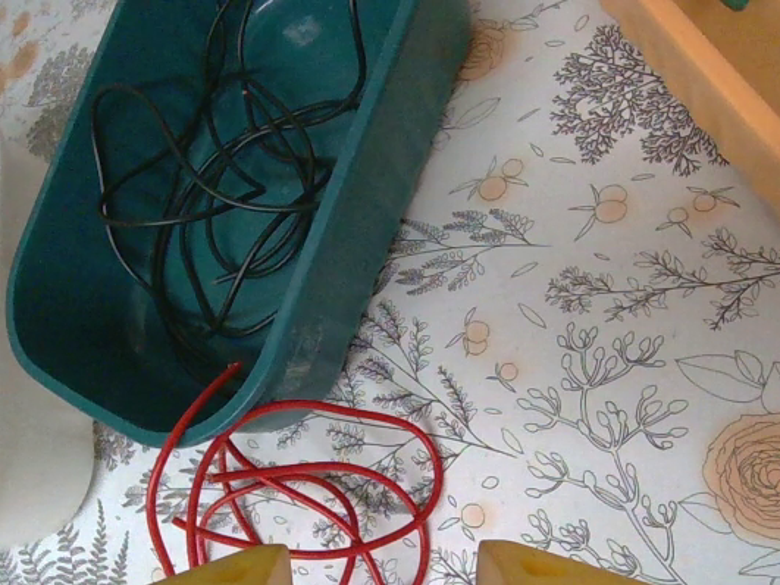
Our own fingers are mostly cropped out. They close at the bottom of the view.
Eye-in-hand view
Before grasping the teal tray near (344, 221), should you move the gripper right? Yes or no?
No.

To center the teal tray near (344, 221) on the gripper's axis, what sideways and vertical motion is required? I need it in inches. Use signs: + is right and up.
[-0.4, 1.2]

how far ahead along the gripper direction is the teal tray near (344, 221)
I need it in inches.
4.9

